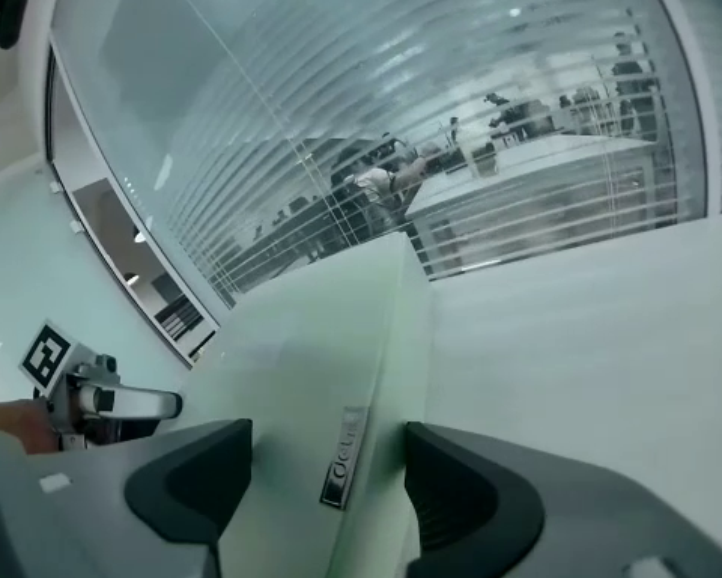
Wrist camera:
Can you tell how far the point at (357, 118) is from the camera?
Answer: It's about 9.9 inches away.
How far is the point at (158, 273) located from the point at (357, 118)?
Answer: Best guess: 194.9 inches.
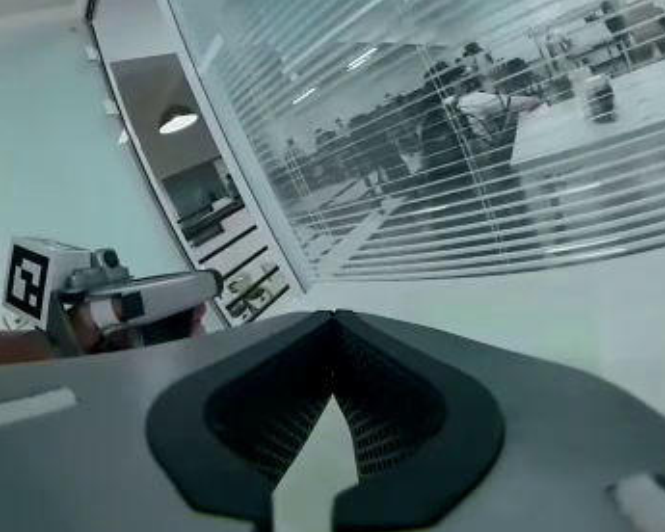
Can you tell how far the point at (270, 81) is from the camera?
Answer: It's about 19.0 inches away.
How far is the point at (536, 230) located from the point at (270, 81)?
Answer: Best guess: 21.3 inches.
